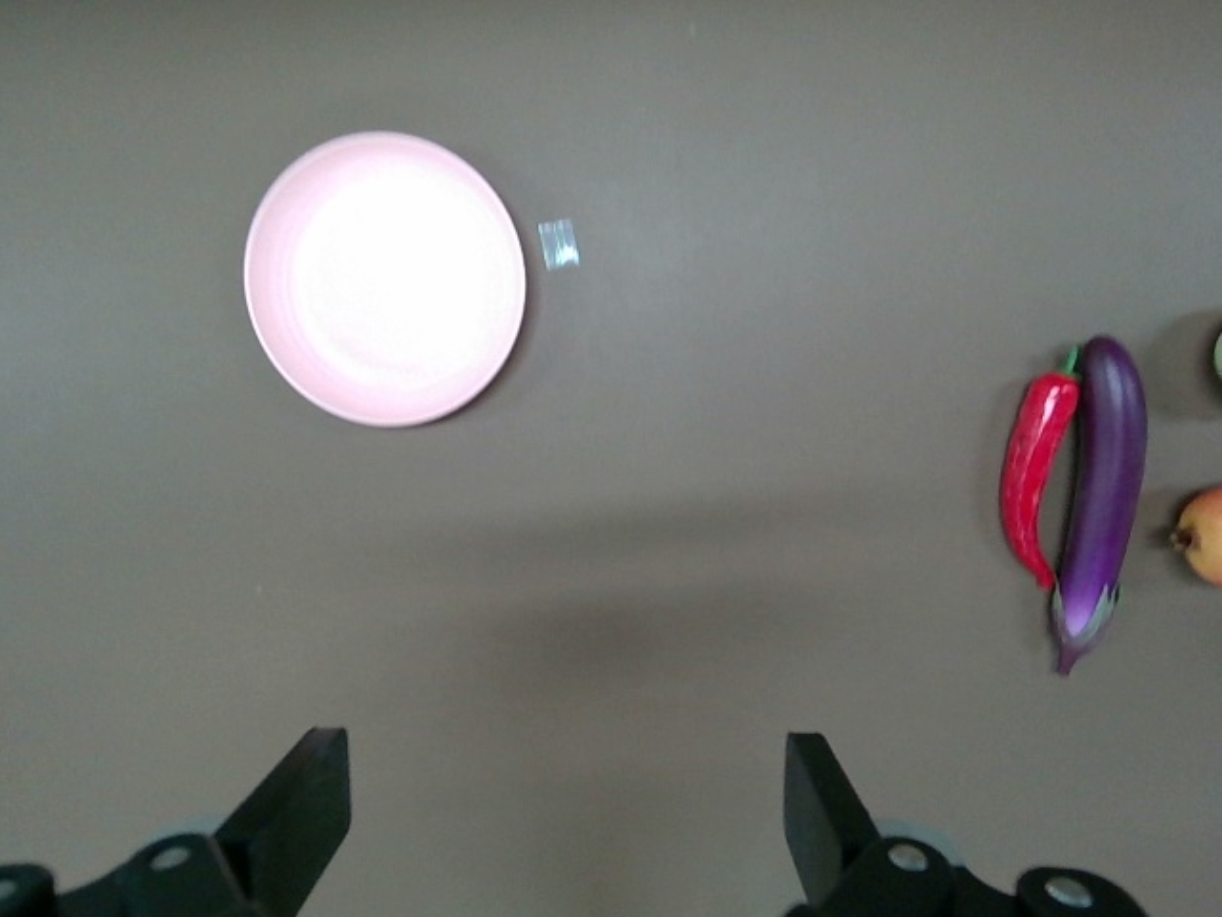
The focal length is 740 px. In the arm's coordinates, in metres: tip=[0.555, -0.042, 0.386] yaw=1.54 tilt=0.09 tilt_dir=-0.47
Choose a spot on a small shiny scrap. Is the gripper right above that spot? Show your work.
Small shiny scrap: at (558, 245)
Where the gripper would land: (622, 463)
Gap right in the image ~ -0.044 m
Gap up in the image ~ 0.159 m
Image right, in the arm's axes = (cos(yaw), sin(yaw)) = (cos(1.54), sin(1.54)) = (0.031, 1.000)
Image up, in the arm's axes = (-sin(yaw), cos(yaw)) = (-1.000, 0.031)
Move = gap right * image right + gap up * image up = -0.044 * (0.031, 1.000) + 0.159 * (-1.000, 0.031) = (-0.160, -0.039) m
Target = tip + move = (0.555, -0.042) + (-0.160, -0.039) = (0.395, -0.081) m
Length of the move = sqrt((-0.160)**2 + (-0.039)**2) = 0.165 m
Lined up (within 0.02 m)? 0.165 >= 0.02, so no
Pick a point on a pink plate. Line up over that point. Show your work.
Pink plate: at (384, 277)
Where the gripper would land: (622, 463)
Gap right in the image ~ -0.169 m
Gap up in the image ~ 0.138 m
Image right, in the arm's axes = (cos(yaw), sin(yaw)) = (cos(1.54), sin(1.54)) = (0.031, 1.000)
Image up, in the arm's axes = (-sin(yaw), cos(yaw)) = (-1.000, 0.031)
Move = gap right * image right + gap up * image up = -0.169 * (0.031, 1.000) + 0.138 * (-1.000, 0.031) = (-0.143, -0.165) m
Target = tip + move = (0.555, -0.042) + (-0.143, -0.165) = (0.412, -0.207) m
Length of the move = sqrt((-0.143)**2 + (-0.165)**2) = 0.218 m
Lined up already (within 0.02 m)? 0.218 >= 0.02, so no
